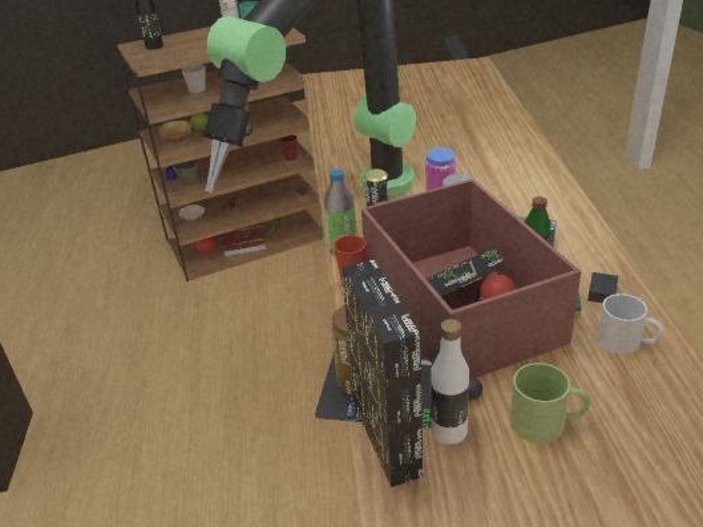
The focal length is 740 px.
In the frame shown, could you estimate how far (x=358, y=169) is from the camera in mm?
2009

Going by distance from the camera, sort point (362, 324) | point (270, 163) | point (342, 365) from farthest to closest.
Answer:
point (270, 163), point (342, 365), point (362, 324)

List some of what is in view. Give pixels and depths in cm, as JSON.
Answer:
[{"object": "box", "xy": [602, 287], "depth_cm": 148.2}, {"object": "bottle", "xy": [339, 209], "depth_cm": 160.2}]

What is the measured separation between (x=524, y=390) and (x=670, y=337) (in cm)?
34.8

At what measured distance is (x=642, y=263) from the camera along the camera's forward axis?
9.008 feet

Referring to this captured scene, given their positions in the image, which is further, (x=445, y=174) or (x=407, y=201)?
(x=445, y=174)

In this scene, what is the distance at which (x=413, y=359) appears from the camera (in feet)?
3.318

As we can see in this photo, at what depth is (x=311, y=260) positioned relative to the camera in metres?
2.904

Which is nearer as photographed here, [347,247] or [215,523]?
[347,247]

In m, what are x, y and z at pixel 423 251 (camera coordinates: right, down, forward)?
(0.158, -0.026, 1.628)

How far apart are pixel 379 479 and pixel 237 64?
0.808m

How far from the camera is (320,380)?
2.359 m

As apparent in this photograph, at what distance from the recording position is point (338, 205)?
159.6cm

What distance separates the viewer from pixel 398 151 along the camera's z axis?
1844 millimetres

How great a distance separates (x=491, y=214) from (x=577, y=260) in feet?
0.771

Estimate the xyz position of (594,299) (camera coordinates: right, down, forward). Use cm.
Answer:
(49.0, 7.2, 148.2)

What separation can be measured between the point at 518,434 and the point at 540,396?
0.084 meters

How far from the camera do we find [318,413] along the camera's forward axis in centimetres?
129.1
